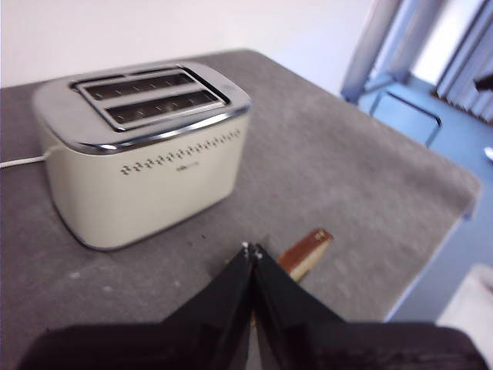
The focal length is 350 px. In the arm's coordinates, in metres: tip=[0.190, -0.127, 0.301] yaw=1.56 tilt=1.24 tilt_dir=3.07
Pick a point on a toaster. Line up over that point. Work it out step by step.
Toaster: at (142, 142)
Going straight down, the gripper lands: below the image
Offset right in the image ≈ -0.097 m
Offset up in the image ≈ 0.227 m
Image right, in the arm's axes = (cos(yaw), sin(yaw)) = (cos(1.56), sin(1.56)) = (0.011, 1.000)
Image up, in the arm's axes = (-sin(yaw), cos(yaw)) = (-1.000, 0.011)
Move = offset right × image right + offset up × image up = -0.097 × (0.011, 1.000) + 0.227 × (-1.000, 0.011) = (-0.228, -0.095) m
New position = tip + move = (0.190, -0.127) + (-0.228, -0.095) = (-0.038, -0.222) m
Distance to move = √((-0.228)² + (-0.095)²) = 0.247 m
Lined up before moving (within 0.02 m)? 0.247 ≥ 0.02, so no
